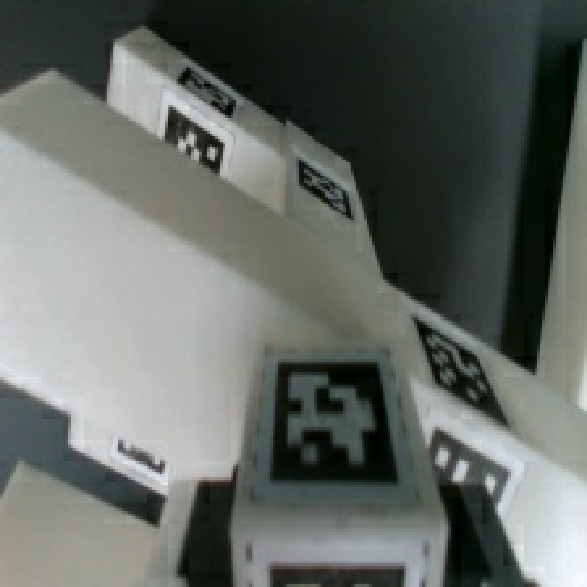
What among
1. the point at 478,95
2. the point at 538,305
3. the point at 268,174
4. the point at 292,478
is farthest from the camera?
the point at 538,305

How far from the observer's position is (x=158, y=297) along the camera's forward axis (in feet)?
0.276

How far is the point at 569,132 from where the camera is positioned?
181mm

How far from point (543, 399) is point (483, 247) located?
80 mm

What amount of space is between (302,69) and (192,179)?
0.086 metres

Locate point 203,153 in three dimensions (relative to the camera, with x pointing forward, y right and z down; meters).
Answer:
(0.151, -0.034, -0.028)

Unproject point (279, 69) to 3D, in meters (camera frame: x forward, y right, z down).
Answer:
(0.173, -0.008, -0.051)

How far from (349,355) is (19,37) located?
163 mm

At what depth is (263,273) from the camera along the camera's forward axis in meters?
0.090

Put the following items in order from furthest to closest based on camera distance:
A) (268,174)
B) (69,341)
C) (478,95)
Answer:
(478,95) > (268,174) > (69,341)

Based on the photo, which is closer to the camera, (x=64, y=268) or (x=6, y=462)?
(x=64, y=268)

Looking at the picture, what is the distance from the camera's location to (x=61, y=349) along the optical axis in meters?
0.085

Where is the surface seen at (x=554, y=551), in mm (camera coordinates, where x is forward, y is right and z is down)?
(107, 66, 38)

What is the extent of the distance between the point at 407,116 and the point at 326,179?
46 mm

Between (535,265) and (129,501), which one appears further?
(129,501)

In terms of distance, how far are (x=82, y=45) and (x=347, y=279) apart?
128 millimetres

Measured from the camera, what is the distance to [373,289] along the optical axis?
11.1 cm

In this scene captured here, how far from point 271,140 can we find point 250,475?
10.7cm

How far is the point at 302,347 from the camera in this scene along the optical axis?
9.0 centimetres

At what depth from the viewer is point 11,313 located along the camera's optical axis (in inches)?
3.22

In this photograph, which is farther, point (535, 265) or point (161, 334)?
point (535, 265)

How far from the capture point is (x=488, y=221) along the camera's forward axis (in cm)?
19.0

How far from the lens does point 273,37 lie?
6.68 inches
